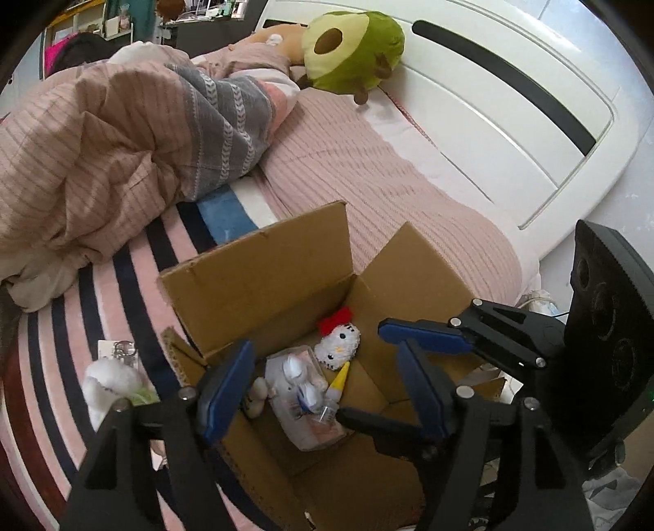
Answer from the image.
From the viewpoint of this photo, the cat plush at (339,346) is 255 mm away.
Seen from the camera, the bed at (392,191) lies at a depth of 369 mm.
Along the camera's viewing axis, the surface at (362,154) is 411 mm out.
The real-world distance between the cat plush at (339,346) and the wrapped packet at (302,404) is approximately 71 mm.
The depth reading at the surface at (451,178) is 444 mm.
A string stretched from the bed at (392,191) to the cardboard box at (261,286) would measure 284 mm.
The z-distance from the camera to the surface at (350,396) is 263 mm.
